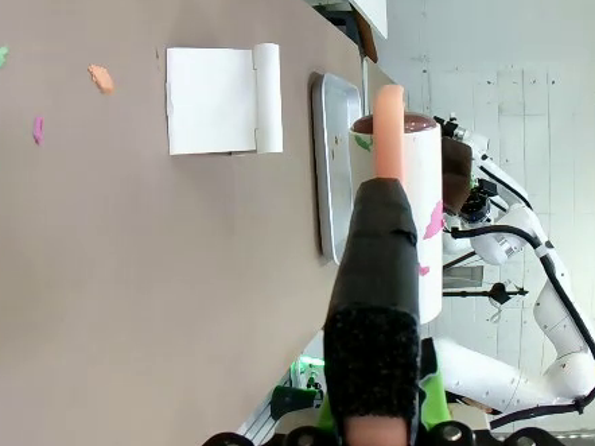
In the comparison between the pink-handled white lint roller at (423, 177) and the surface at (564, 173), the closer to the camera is the pink-handled white lint roller at (423, 177).
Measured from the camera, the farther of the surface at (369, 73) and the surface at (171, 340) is the surface at (369, 73).
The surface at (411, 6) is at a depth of 12.0 feet.
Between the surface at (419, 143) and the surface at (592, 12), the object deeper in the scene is the surface at (592, 12).
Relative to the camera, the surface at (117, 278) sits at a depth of 1.2 feet.
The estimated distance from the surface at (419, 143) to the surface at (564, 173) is 12.4 feet.
